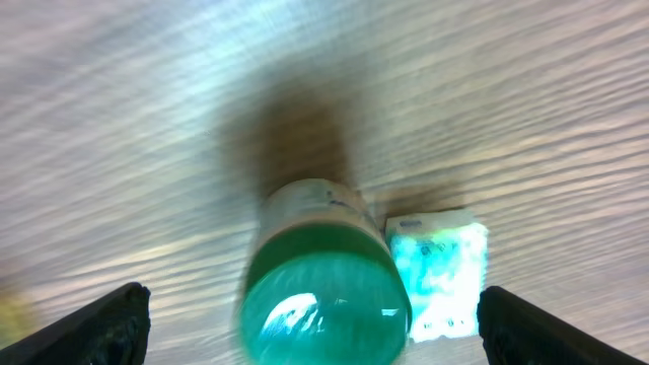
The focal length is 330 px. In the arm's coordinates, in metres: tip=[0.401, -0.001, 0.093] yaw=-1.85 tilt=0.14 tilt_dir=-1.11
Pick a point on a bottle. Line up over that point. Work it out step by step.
Bottle: pixel (326, 312)
Where the gripper would land: (316, 272)
Gap right in the image ≈ 0.003 m
Gap up in the image ≈ -0.011 m
Image right, in the arm's axes = (cos(yaw), sin(yaw)) = (cos(-1.85), sin(-1.85)) = (-0.276, -0.961)
Image up, in the arm's axes = (-sin(yaw), cos(yaw)) = (0.961, -0.276)
Move = gap right * image right + gap up * image up = 0.003 * (-0.276, -0.961) + (-0.011) * (0.961, -0.276) = (-0.011, 0.000) m
Goal = tip + move = (0.401, -0.001) + (-0.011, 0.000) = (0.390, -0.001) m
Distance to move = sqrt((-0.011)^2 + 0.000^2) = 0.011 m
Lined up before the move (within 0.02 m)? 0.011 < 0.02, so yes
